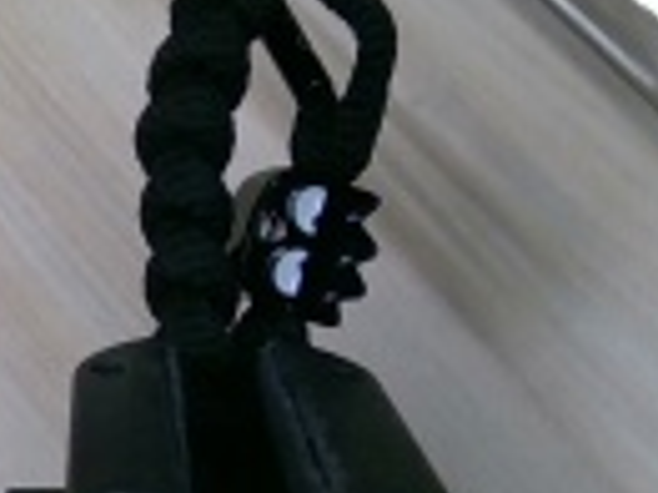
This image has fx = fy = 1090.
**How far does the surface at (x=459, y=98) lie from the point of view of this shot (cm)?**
Approx. 17.3 centimetres.

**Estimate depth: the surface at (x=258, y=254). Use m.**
Approx. 0.098 metres.

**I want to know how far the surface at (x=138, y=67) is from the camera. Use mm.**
Approx. 169 millimetres.

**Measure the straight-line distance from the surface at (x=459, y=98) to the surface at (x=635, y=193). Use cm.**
Approx. 2.9 centimetres.

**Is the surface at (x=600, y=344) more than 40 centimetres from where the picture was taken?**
No.

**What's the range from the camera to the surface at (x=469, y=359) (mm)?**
Approx. 164 millimetres.

